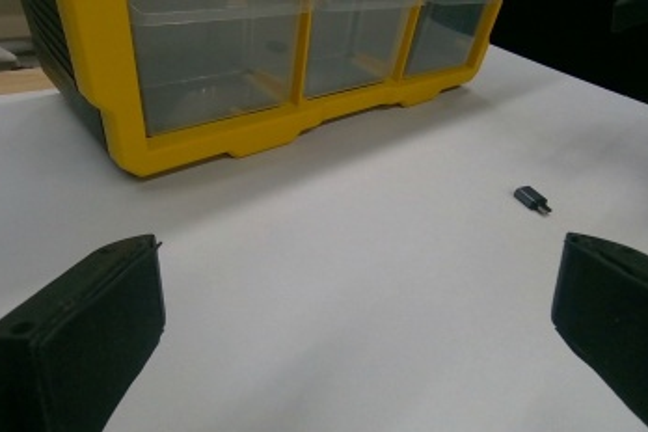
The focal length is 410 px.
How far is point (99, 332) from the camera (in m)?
0.067
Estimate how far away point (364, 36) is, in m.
0.318
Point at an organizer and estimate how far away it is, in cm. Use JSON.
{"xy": [194, 79], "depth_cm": 24.1}
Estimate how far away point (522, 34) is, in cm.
75.8
